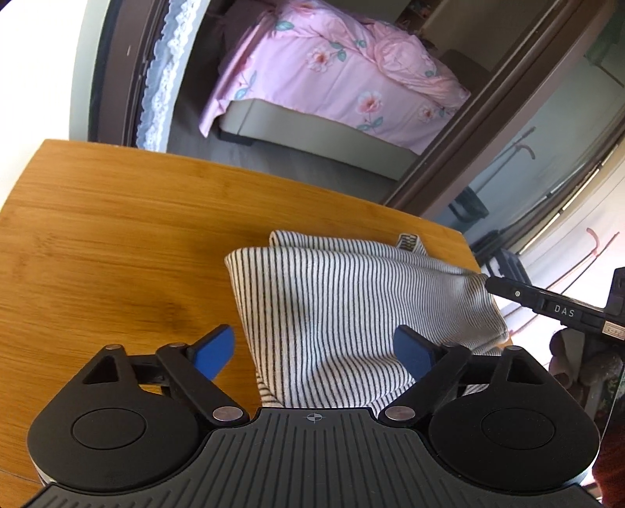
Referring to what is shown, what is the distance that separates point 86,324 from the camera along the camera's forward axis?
132 millimetres

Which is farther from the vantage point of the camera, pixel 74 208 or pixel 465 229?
pixel 465 229

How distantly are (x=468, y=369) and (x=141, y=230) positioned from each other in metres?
0.210

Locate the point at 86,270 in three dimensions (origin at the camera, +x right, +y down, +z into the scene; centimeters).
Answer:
(-14.5, 0.7, 14.8)

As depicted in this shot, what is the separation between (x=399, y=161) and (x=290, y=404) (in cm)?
150.8

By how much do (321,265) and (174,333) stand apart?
100 millimetres

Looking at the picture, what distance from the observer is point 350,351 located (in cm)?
16.7

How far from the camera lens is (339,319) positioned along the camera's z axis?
175mm

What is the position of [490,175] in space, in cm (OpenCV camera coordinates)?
(93.2, -43.7, 129.4)

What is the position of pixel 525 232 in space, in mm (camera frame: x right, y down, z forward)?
(1062, -132, 1186)

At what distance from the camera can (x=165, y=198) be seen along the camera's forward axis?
0.213 m

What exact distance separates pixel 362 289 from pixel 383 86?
114.2 centimetres

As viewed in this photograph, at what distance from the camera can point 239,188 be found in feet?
0.856

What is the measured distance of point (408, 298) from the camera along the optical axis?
20.8 cm

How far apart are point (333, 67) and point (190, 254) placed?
1025mm

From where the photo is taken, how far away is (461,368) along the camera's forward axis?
75mm

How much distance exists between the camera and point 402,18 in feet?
7.880

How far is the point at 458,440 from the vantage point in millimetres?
48

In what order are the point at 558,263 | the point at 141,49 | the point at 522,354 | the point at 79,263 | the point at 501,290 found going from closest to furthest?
the point at 522,354 → the point at 79,263 → the point at 501,290 → the point at 141,49 → the point at 558,263

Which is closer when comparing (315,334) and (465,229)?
(315,334)

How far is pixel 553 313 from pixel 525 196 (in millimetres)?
1307

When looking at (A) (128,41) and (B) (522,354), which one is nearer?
(B) (522,354)

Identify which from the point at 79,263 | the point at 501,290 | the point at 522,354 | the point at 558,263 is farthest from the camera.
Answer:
the point at 558,263
